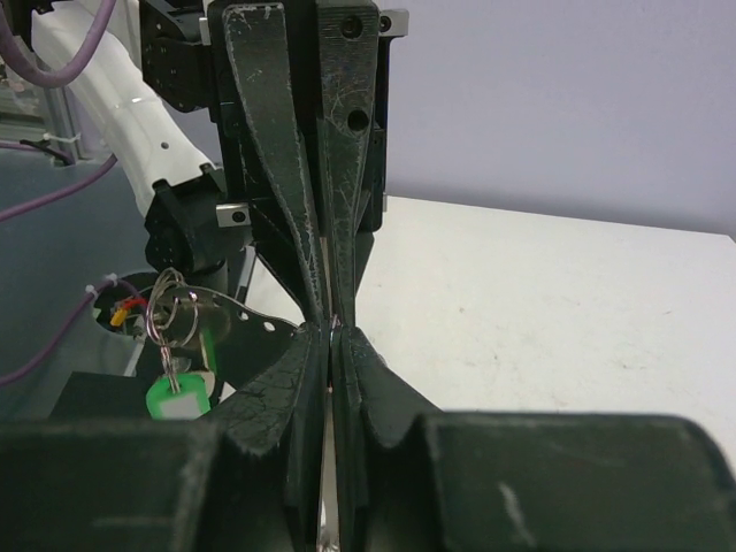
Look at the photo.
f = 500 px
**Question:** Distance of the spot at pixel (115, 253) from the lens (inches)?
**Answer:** 22.0 in, roughly.

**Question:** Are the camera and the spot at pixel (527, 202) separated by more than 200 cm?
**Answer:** Nope.

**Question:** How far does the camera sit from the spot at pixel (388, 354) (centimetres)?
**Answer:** Depth: 51.3 cm.

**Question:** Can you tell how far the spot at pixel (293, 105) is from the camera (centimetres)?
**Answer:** Maybe 17.1 cm.

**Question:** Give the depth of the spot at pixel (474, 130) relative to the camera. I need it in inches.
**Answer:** Depth: 27.7 in.

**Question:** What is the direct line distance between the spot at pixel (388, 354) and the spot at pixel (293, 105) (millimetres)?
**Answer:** Just about 372 mm.

